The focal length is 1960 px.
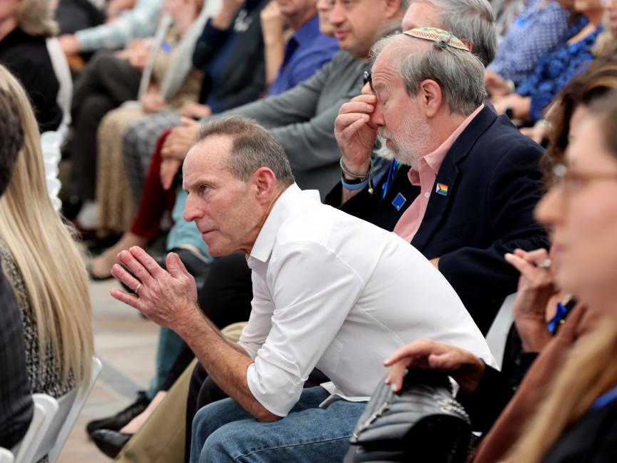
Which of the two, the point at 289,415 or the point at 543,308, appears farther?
the point at 289,415

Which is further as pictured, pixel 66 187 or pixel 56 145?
pixel 66 187

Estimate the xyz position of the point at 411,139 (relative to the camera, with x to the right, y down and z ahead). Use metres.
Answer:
(0.30, -0.27, 5.71)

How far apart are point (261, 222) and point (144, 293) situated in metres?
0.41

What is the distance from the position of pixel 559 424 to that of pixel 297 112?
5.88m

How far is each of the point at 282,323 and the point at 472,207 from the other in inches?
44.2

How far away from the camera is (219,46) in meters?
11.5

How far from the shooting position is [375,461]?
3748mm

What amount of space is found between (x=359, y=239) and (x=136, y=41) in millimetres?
9737

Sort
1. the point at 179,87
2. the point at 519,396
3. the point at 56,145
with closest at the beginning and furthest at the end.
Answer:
1. the point at 519,396
2. the point at 56,145
3. the point at 179,87

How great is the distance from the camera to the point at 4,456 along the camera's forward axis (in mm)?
3545

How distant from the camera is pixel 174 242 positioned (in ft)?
29.9

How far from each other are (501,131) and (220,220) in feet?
3.32

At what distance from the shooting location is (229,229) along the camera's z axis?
5066 millimetres

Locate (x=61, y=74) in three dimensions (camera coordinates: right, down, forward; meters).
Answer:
(-1.30, -0.83, 10.27)

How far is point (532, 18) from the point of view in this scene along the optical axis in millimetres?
10266

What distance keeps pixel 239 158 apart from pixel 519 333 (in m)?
1.24

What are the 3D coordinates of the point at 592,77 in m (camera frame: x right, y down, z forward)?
(0.61, -0.33, 4.20)

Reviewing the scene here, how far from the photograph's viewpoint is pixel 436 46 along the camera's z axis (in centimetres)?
566

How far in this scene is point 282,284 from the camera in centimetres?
459

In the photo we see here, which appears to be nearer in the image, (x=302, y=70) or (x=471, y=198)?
(x=471, y=198)

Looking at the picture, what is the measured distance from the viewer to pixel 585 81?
421 cm

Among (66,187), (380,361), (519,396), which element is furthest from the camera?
(66,187)
